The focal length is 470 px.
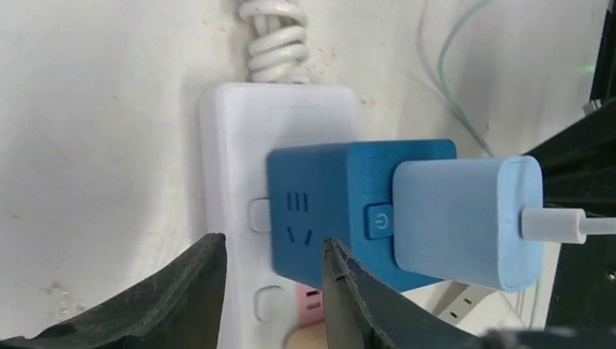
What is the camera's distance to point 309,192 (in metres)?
0.18

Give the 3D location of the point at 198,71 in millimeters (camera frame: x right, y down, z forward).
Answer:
(-54, -51, 229)

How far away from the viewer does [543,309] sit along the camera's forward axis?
1.231 feet

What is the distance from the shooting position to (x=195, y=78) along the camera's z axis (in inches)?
8.97

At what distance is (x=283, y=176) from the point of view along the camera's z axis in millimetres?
201

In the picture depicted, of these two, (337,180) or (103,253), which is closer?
(337,180)

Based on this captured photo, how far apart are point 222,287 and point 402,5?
230mm

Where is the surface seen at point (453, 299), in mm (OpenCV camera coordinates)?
(100, 86, 320)

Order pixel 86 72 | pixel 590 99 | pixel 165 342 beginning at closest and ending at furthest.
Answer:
pixel 165 342
pixel 86 72
pixel 590 99

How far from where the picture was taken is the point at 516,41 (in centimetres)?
35.9

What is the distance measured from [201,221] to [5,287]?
88 millimetres

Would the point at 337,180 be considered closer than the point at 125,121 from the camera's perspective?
Yes

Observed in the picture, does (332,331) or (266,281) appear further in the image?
(266,281)

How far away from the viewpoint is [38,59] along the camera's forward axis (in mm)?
192

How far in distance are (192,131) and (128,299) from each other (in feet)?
0.48

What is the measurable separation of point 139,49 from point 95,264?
0.10 m

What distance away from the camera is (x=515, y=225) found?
14.5 centimetres

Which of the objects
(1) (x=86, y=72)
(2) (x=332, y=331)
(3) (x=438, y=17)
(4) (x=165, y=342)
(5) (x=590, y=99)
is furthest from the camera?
(5) (x=590, y=99)

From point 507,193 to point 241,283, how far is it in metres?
0.12

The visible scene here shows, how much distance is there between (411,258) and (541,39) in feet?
0.95

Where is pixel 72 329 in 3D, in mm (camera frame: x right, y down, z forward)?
(-38, 25, 72)

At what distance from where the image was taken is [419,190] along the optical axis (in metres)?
0.16

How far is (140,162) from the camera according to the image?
0.21 meters
